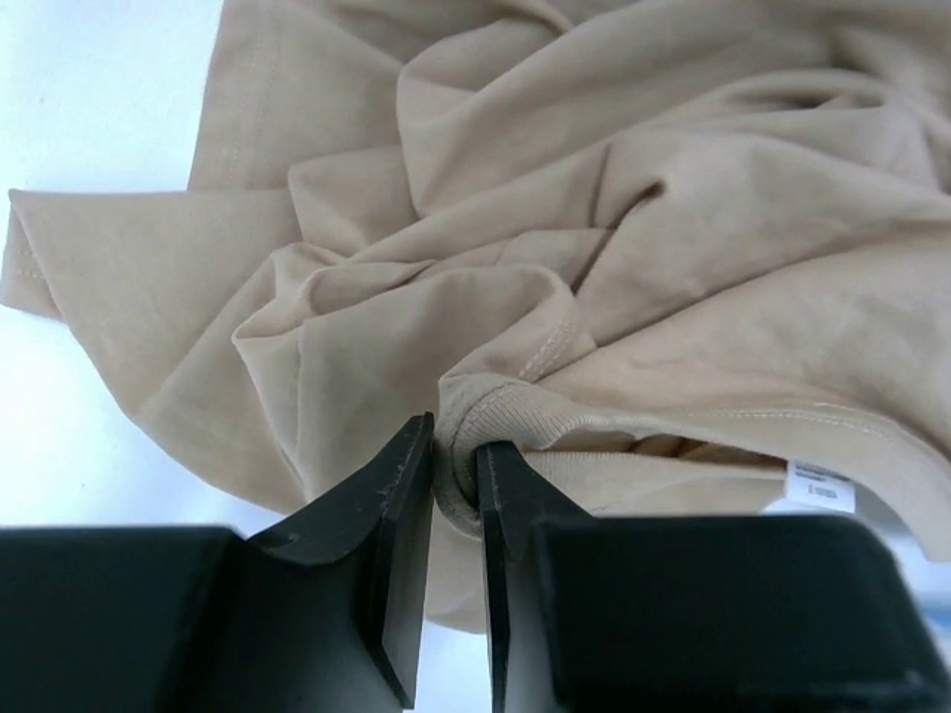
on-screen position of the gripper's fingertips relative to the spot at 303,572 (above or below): Above
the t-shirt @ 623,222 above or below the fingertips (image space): Above
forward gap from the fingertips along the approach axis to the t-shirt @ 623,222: 54 millimeters
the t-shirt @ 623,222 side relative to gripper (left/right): Right
